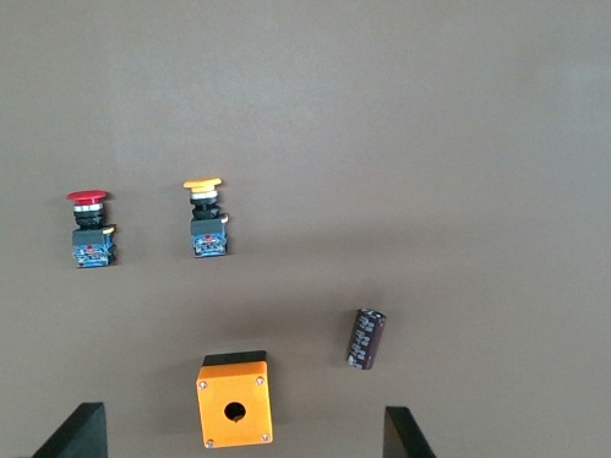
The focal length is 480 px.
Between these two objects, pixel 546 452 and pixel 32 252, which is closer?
pixel 32 252

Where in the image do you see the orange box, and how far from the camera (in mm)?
(236, 429), 479 mm

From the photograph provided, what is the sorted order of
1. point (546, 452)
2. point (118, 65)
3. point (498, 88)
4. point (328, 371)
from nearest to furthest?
1. point (118, 65)
2. point (498, 88)
3. point (328, 371)
4. point (546, 452)

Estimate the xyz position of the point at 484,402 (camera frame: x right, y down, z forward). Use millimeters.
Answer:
(212, 206, 565)

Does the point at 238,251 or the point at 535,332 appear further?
the point at 535,332

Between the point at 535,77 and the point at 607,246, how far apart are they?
207 mm

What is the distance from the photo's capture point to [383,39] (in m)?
0.49

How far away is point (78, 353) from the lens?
0.52m

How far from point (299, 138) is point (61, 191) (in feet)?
0.84

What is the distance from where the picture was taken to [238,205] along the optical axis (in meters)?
0.51

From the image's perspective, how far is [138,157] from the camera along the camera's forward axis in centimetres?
48.9

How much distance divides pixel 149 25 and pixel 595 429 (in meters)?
0.69

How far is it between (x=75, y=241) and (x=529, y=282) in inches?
19.52

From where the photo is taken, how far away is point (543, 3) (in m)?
0.50

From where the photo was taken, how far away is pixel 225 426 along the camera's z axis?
0.48 meters

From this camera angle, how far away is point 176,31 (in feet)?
1.55

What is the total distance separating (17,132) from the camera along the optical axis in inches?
18.70

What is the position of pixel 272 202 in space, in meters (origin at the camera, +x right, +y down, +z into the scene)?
(-0.036, -0.028, 0.508)
